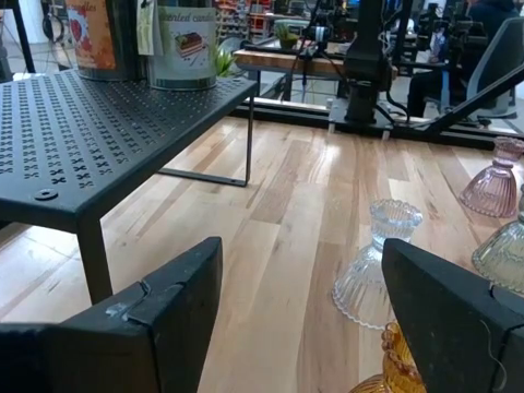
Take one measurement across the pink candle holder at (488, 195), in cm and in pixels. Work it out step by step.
True size ≈ 10.6 cm
Opposite edges: (485, 214), (501, 136)
Size in the image = √((501 − 485)² + (214 − 136)²) = 80 px
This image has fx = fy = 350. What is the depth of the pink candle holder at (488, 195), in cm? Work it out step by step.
Distance from the camera = focal length × true size / size in the image = 350 × 10.6 / 80 = 46.4 cm
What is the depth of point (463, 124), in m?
0.808
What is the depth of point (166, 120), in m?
0.291
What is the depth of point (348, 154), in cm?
64.1
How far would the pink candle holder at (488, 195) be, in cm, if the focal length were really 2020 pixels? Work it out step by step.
Distance from the camera = focal length × true size / size in the image = 2020 × 10.6 / 80 = 267.6 cm
